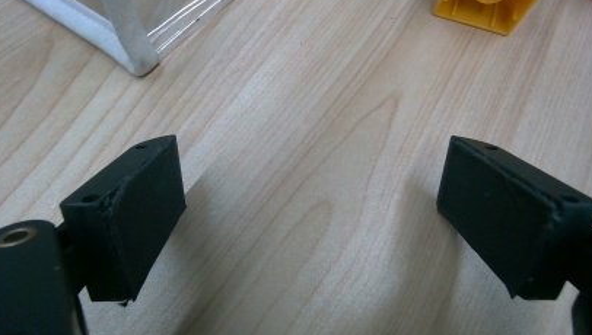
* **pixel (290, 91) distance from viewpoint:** 0.116 metres
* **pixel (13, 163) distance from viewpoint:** 0.101 metres
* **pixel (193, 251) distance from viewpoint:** 0.093 metres
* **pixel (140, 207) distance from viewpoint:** 0.064 metres
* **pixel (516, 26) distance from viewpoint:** 0.133 metres
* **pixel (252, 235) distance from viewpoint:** 0.095 metres
